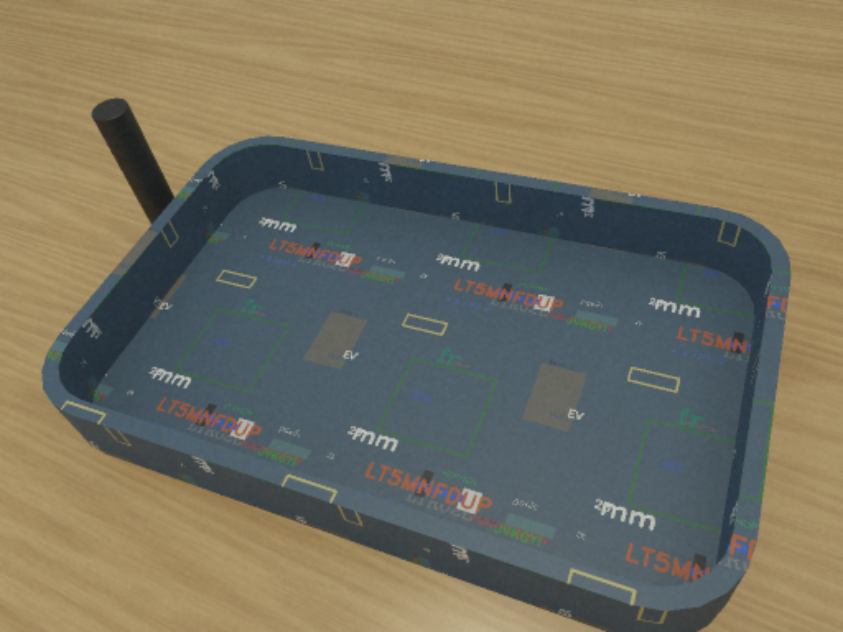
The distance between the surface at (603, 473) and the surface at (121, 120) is 279 millimetres.
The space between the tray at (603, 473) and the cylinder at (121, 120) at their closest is 8 millimetres.
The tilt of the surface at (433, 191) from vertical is 0 degrees.
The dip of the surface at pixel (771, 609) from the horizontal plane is 0 degrees.
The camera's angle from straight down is 40 degrees.
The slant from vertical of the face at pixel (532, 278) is 90 degrees.
